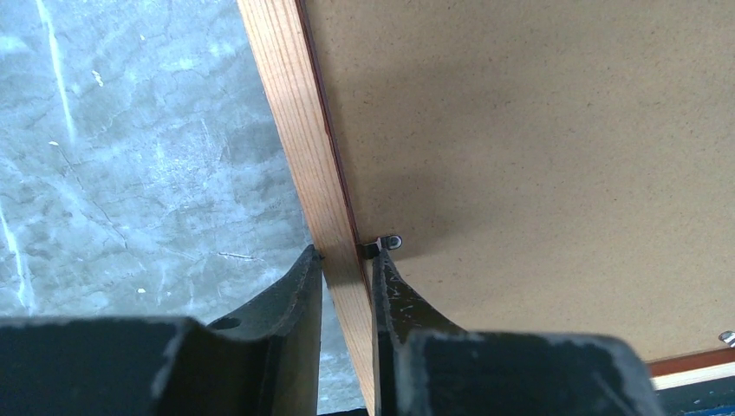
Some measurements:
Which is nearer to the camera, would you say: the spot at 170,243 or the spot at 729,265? the spot at 170,243
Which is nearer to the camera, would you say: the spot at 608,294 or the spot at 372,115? the spot at 372,115
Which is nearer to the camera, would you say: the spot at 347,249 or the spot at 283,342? the spot at 283,342
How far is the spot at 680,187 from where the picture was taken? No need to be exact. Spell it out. fifteen centimetres
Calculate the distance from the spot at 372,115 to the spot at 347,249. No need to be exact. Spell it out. five centimetres
